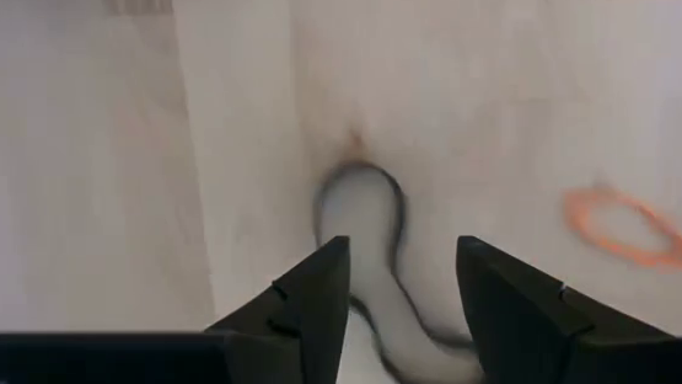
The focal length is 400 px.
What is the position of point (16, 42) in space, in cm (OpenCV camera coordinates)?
(-12.7, -5.9, 16.1)

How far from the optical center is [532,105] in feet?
0.597

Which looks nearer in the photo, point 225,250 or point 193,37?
point 193,37

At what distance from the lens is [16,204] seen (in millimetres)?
175

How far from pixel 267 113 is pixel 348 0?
0.059 m

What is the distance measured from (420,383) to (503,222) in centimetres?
9.5

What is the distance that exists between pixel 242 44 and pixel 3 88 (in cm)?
9.6

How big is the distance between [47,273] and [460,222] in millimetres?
188

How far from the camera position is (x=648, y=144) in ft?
0.626

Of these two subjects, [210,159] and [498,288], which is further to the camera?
[210,159]

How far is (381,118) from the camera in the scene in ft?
0.585

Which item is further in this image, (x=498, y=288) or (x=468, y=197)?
(x=468, y=197)

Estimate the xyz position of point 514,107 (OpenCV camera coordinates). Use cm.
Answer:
(8.1, -3.9, 18.2)

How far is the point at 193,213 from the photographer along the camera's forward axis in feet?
0.594

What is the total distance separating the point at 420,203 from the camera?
0.617ft

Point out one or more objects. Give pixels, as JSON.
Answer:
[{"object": "black band", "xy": [374, 243]}]

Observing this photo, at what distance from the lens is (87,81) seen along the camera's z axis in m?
0.166

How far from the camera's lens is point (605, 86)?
18.3 centimetres
